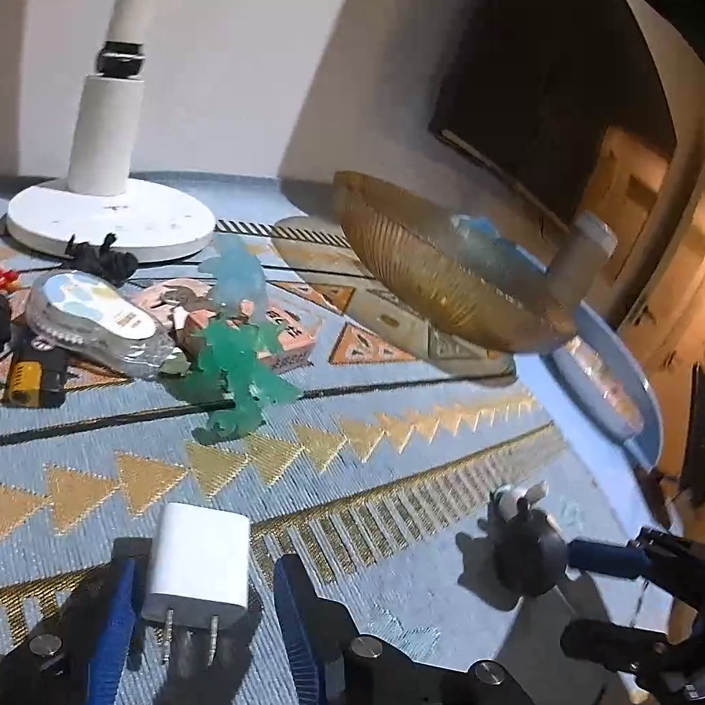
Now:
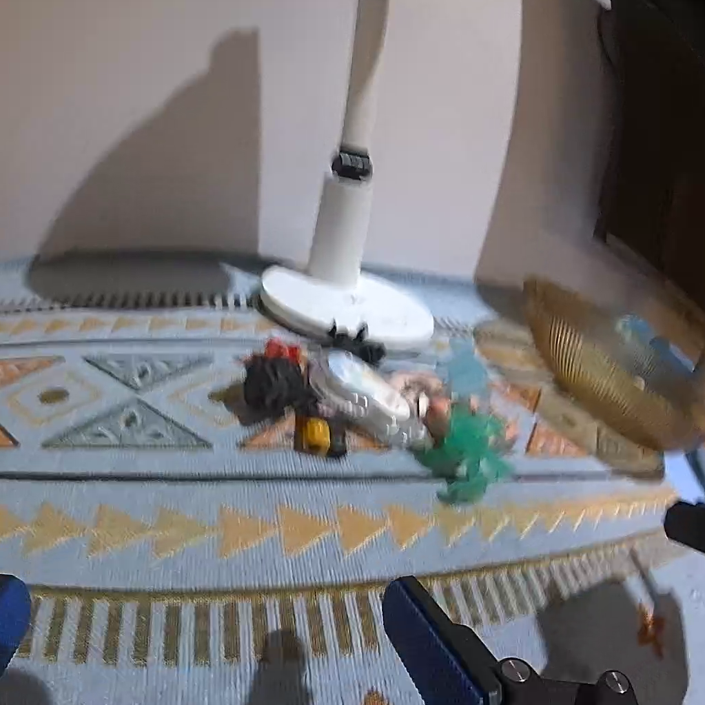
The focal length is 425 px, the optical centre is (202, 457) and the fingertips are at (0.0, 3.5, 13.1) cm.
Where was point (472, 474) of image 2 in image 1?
[240, 400]
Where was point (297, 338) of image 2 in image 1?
[33, 263]
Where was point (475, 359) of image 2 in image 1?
[255, 258]
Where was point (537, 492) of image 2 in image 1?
[344, 410]
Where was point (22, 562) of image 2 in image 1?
out of view
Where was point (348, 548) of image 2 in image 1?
[62, 525]
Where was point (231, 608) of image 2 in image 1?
out of view
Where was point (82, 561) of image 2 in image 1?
out of view
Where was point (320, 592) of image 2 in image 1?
[23, 593]
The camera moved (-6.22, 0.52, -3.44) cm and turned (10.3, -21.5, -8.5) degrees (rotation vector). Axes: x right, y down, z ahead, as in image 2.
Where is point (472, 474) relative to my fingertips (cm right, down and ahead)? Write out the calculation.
Match in image 1: (240, 400)
Lens distortion: too large to triangulate
Estimated depth ≈ 18.4 cm
Right of the camera ≈ 13.7 cm
Down from the camera ≈ 0.9 cm
Offset = (right, down, depth) - fingertips = (13.7, 0.9, 18.4) - (0.0, 3.5, 13.1) = (13.7, -2.6, 5.3) cm
Between the fingers? no
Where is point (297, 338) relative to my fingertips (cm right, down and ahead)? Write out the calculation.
Match in image 1: (33, 263)
Lens distortion: too large to triangulate
Estimated depth ≈ 30.0 cm
Right of the camera ≈ 7.0 cm
Down from the camera ≈ -8.8 cm
Offset = (right, down, depth) - fingertips = (7.0, -8.8, 30.0) - (0.0, 3.5, 13.1) = (7.0, -12.3, 16.9) cm
Between the fingers? no
